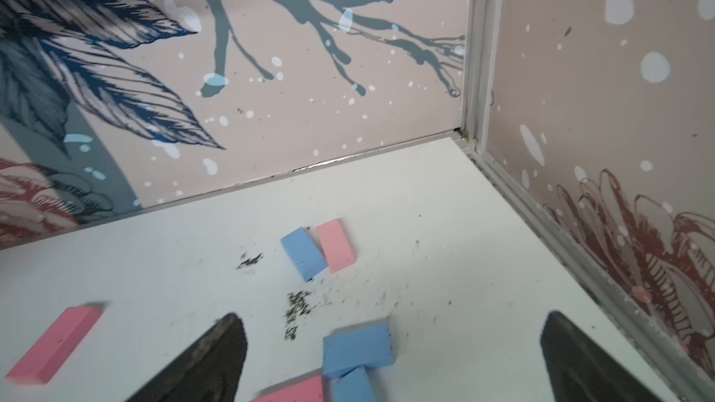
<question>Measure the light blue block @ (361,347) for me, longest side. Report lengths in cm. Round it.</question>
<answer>~6 centimetres</answer>
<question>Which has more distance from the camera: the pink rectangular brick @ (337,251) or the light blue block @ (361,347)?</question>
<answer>The pink rectangular brick</answer>
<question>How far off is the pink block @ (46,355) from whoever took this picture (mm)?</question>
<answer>~274 millimetres</answer>
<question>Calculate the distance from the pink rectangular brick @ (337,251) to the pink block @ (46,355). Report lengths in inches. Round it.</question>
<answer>~11 inches</answer>
